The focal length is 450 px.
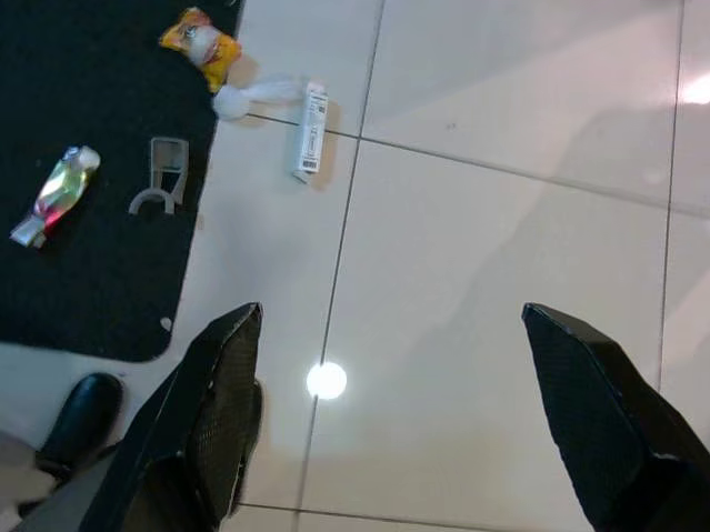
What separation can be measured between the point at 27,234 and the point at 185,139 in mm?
264

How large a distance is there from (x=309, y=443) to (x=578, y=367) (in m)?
0.681

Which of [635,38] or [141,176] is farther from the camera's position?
[635,38]

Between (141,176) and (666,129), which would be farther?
(666,129)

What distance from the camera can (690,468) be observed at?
0.065 metres

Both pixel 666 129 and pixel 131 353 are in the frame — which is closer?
pixel 131 353

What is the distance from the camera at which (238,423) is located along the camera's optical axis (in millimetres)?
91

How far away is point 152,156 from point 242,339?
66.7 cm

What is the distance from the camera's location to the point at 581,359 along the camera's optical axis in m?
0.088

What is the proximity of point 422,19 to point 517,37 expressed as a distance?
0.621ft

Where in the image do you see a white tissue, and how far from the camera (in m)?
[250,97], 0.719 m

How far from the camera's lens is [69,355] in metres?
0.659

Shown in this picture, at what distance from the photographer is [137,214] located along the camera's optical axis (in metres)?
0.673

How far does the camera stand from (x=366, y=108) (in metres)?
0.768

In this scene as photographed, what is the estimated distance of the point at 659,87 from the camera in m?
0.886

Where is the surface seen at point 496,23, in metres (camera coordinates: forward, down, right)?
(0.842, -0.459, 0.267)

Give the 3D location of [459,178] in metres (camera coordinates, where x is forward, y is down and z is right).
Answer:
(0.806, -0.158, 0.187)

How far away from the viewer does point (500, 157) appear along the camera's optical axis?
81.7cm
